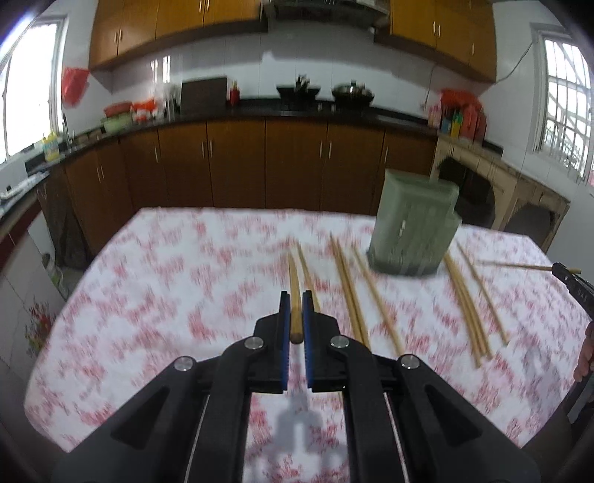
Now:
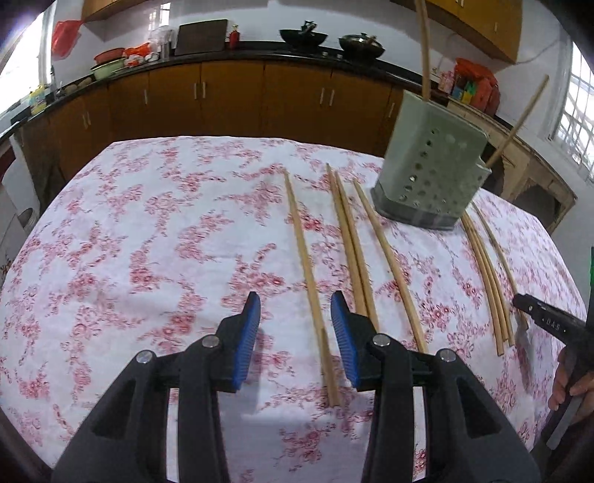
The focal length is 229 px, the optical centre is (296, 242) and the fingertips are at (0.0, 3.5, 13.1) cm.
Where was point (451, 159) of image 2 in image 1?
[425, 222]
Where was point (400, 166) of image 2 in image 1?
[386, 232]
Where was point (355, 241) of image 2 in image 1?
[353, 295]
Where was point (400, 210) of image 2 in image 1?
[389, 266]
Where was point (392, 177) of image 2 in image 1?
[380, 241]
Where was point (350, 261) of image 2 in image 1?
[350, 311]
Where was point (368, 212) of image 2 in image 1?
[364, 271]
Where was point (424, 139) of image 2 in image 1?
[401, 211]
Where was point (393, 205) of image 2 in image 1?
[383, 263]
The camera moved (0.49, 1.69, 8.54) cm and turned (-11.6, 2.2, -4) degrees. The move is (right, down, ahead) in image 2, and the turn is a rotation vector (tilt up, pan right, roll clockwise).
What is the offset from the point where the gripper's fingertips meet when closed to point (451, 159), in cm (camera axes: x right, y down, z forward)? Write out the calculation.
Match in image 1: (425, 222)
Lens distortion: too large to triangulate
Estimated depth ≈ 18.8 cm
Right of the camera ≈ 16.4 cm
Down from the camera ≈ -8.7 cm
Offset = (right, down, depth) − fingertips = (16.4, -8.7, 18.8) − (0.0, 3.5, 13.1) = (16.4, -12.2, 5.7) cm
Is that point where the fingertips would close? no
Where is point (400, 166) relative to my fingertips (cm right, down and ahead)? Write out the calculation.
Match in image 1: (386, 232)
Lens distortion: too large to triangulate
Estimated depth ≈ 21.8 cm
Right of the camera ≈ 11.2 cm
Down from the camera ≈ -8.2 cm
Offset = (right, down, depth) − fingertips = (11.2, -8.2, 21.8) − (0.0, 3.5, 13.1) = (11.2, -11.7, 8.7) cm
Is that point where the fingertips would close? no
